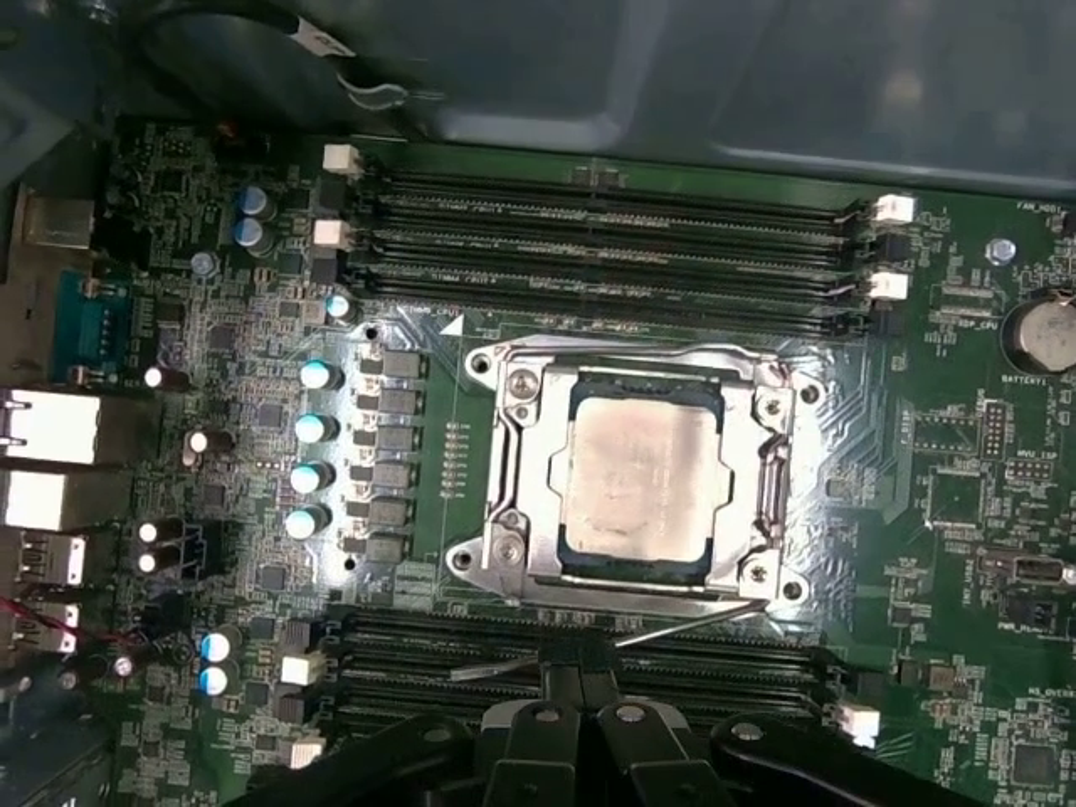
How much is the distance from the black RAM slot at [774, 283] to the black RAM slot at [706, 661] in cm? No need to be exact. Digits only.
11

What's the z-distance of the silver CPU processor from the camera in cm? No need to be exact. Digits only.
18

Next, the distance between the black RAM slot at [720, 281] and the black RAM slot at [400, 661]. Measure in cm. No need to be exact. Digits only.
14

